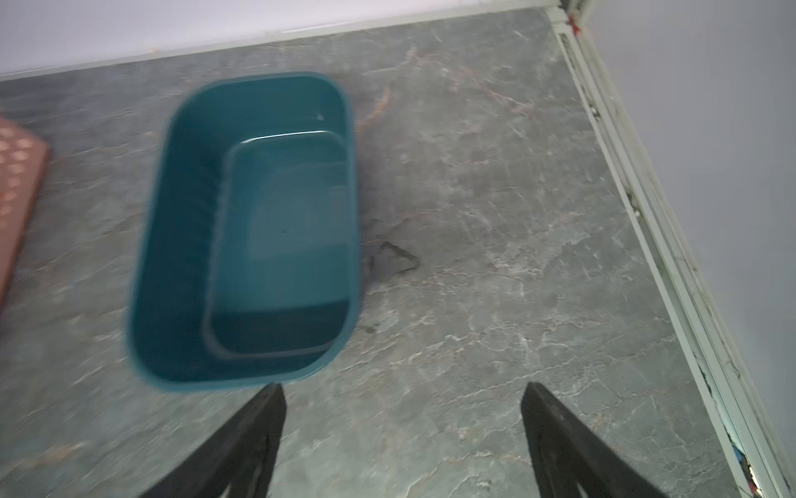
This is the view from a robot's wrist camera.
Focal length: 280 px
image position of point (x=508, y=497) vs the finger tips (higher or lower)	lower
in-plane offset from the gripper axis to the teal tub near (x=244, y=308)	14.1 cm left; 8.0 cm down
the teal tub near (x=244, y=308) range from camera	25.4 cm
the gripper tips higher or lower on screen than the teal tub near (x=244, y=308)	lower
